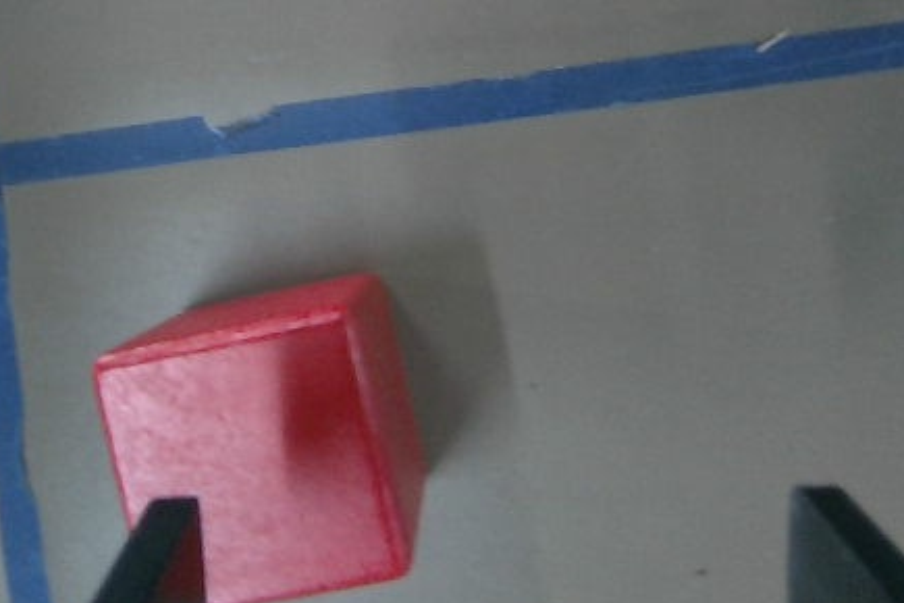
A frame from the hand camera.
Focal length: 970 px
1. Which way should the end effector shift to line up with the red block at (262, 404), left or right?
left
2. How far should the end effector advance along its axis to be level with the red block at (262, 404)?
0.4 inches
